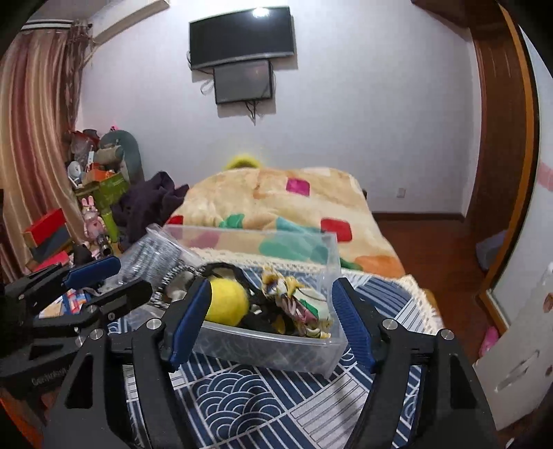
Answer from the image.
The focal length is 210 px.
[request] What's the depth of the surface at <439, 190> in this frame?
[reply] about 1459mm
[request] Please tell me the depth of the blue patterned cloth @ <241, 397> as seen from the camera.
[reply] about 155mm
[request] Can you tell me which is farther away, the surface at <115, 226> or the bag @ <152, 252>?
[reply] the surface at <115, 226>
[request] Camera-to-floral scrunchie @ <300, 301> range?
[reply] about 146mm
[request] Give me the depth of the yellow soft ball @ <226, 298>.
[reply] about 175mm
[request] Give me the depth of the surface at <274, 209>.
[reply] about 622mm
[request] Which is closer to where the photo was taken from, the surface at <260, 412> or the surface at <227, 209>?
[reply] the surface at <260, 412>
